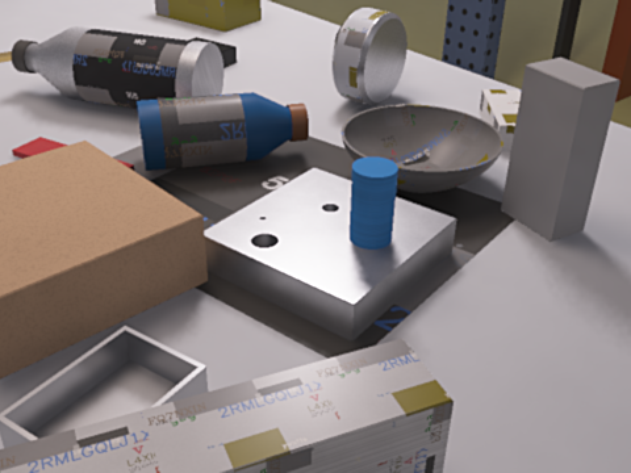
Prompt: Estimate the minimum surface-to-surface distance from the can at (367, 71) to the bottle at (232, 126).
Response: About 7.9 centimetres.

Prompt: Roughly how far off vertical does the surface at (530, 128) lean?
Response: About 0 degrees.

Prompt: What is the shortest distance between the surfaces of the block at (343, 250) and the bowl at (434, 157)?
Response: About 1.8 centimetres.

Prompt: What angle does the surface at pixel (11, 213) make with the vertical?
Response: About 90 degrees.

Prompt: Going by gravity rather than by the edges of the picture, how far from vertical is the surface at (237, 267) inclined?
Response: About 0 degrees.

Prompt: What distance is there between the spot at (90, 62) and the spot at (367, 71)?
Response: About 24.2 centimetres.

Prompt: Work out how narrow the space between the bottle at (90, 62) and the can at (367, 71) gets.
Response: About 9.8 centimetres.

